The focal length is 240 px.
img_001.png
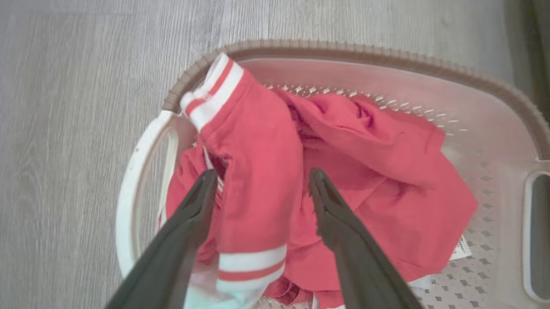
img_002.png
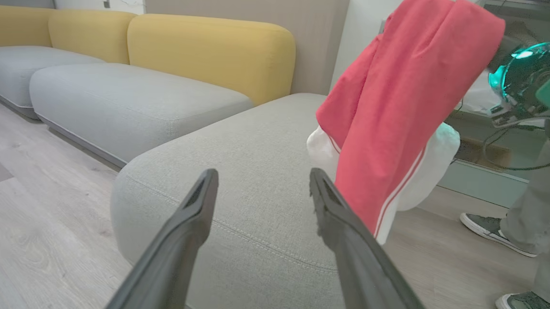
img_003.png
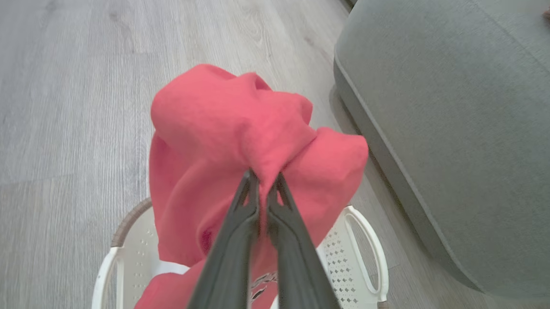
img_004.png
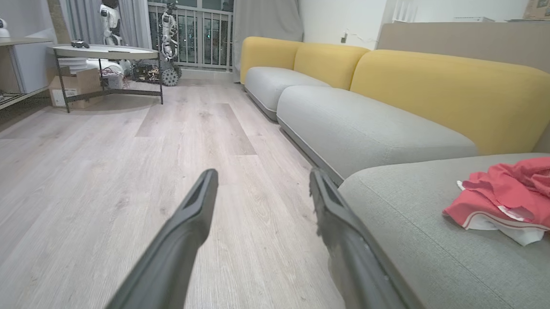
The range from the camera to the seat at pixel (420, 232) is 45.7 centimeters.
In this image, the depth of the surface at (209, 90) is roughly 286.6 centimeters.
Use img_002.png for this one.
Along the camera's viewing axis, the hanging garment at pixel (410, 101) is 20.8 centimeters out.
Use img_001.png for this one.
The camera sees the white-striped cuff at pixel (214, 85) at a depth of 12.6 centimeters.
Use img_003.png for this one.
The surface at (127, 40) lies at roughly 58.3 centimeters from the camera.
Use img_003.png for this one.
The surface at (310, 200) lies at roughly 11.4 centimeters from the camera.
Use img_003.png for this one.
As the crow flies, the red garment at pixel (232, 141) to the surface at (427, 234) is 43.7 centimeters.
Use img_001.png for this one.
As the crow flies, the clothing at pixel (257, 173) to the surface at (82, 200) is 28.5 centimeters.
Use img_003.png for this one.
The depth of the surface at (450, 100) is 31.8 centimeters.
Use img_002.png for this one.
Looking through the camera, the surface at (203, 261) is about 40.3 centimeters away.
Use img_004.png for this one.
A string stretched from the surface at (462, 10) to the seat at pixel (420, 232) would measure 194.8 centimeters.
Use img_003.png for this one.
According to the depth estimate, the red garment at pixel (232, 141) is 9.9 centimeters from the camera.
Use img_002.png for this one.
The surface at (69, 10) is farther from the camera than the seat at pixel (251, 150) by 124.7 centimeters.
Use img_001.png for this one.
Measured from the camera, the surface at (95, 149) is 28.9 centimeters away.
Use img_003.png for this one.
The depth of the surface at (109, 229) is 38.5 centimeters.
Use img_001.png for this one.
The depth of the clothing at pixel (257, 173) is 12.3 centimeters.
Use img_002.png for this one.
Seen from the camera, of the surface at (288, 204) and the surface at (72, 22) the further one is the surface at (72, 22).
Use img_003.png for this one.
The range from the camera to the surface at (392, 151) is 42.3 centimeters.
